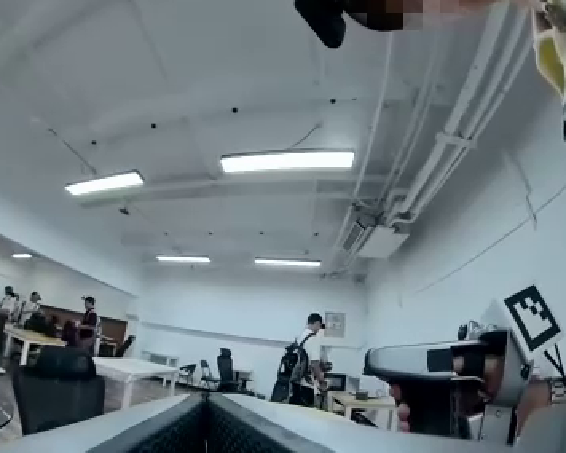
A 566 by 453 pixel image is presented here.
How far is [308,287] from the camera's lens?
20.528ft

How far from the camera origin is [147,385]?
163.93 inches

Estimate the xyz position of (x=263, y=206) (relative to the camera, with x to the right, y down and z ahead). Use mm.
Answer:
(-340, -369, 4499)

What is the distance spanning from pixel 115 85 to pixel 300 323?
5982mm

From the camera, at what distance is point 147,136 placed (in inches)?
122.63

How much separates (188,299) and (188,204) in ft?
9.819

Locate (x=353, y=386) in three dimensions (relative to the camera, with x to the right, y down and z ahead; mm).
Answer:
(1139, 2195, 3076)

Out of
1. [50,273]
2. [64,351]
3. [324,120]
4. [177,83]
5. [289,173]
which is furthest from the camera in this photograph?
[50,273]

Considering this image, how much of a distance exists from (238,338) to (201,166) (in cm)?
429.8

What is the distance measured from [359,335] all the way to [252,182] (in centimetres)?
449.7

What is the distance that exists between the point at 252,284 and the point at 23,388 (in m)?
5.792

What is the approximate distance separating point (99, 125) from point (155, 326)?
5.317 m

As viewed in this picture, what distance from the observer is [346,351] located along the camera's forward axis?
552.0 centimetres

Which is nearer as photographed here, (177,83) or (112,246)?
(177,83)

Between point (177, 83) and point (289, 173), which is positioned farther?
point (289, 173)

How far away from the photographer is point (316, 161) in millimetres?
2482

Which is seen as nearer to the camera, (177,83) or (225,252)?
(177,83)

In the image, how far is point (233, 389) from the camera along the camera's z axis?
3603 millimetres

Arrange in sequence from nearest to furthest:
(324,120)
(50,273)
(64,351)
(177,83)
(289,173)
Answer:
1. (64,351)
2. (177,83)
3. (324,120)
4. (289,173)
5. (50,273)

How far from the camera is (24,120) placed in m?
2.252

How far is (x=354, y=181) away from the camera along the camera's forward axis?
379.5 cm

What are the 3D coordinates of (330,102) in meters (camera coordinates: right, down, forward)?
(0.617, -1.466, 2.921)

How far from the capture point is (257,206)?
176.80 inches
